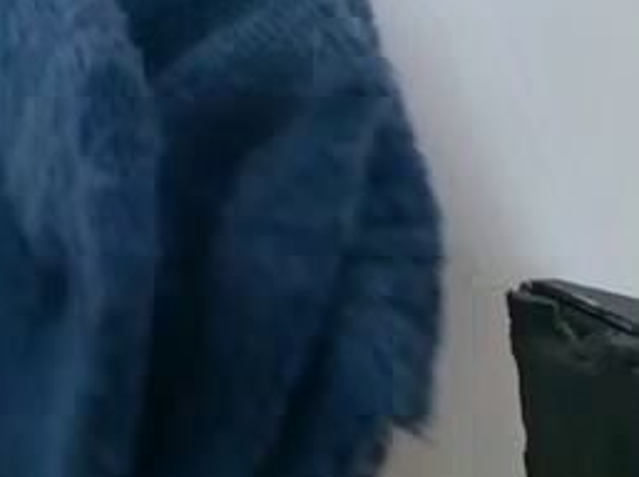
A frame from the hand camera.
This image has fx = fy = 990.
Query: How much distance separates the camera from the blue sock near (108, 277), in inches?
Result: The depth is 3.5 in.
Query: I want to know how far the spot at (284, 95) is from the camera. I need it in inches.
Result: Maybe 4.0 in.
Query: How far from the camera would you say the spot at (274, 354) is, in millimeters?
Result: Roughly 97 mm from the viewpoint.
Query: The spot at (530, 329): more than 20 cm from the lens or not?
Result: No.
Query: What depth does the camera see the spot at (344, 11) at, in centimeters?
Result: Roughly 10.5 cm from the viewpoint.
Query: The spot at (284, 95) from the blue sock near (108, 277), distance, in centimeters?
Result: About 2.7 cm.
